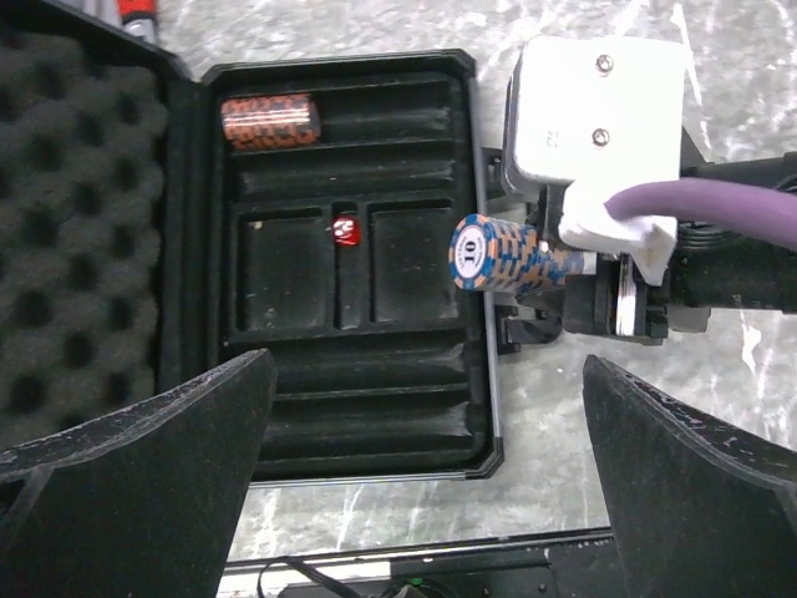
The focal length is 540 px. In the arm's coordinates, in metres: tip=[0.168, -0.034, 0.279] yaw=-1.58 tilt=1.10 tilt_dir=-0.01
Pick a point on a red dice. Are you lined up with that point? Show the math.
Red dice: pixel (346, 223)
Going straight down, the gripper lands at: (438, 400)
Error right in the picture ≈ -0.073 m
Error up in the picture ≈ 0.134 m
Picture right, in the arm's axes = (cos(yaw), sin(yaw)) = (cos(-1.58), sin(-1.58)) = (-0.009, -1.000)
Picture up, in the arm's axes = (-sin(yaw), cos(yaw)) = (1.000, -0.009)
Move = error right × picture right + error up × picture up = -0.073 × (-0.009, -1.000) + 0.134 × (1.000, -0.009) = (0.135, 0.072) m
Target = tip + move = (0.168, -0.034) + (0.135, 0.072) = (0.303, 0.038) m
Distance to move = √(0.135² + 0.072²) = 0.153 m
Lined up (within 0.02 m)? 0.153 ≥ 0.02, so no
